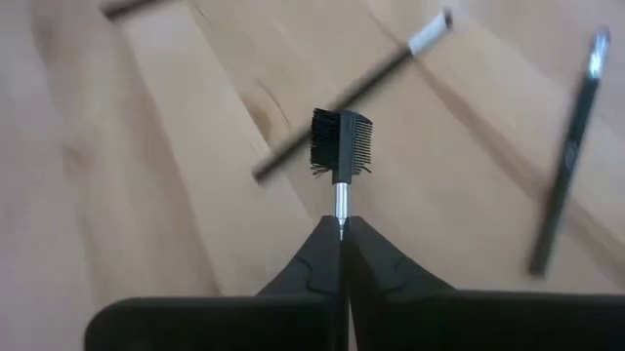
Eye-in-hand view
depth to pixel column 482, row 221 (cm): 13
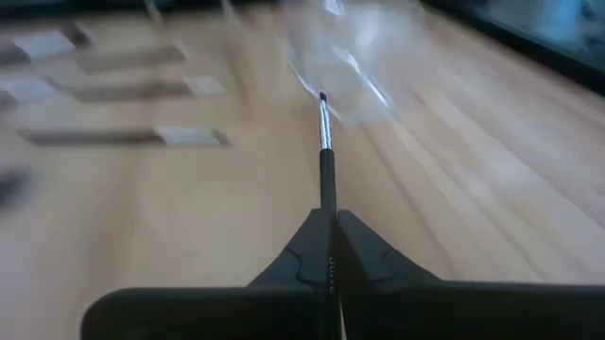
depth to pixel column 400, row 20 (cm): 43
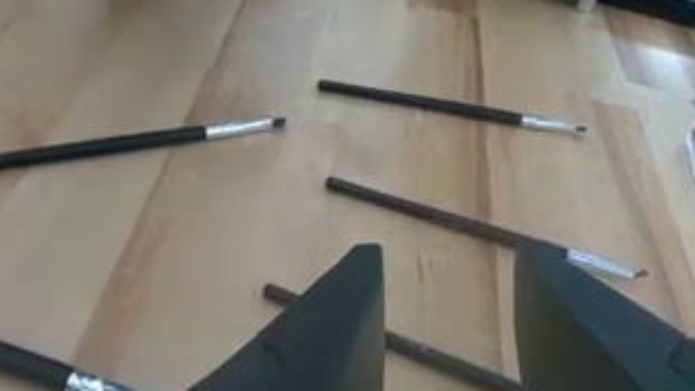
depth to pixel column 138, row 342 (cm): 23
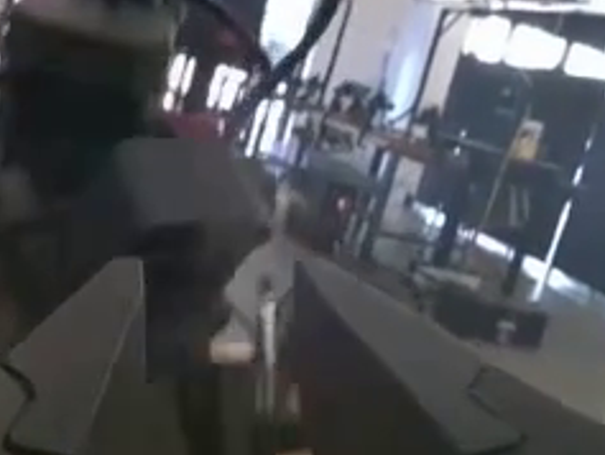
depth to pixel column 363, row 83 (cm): 509
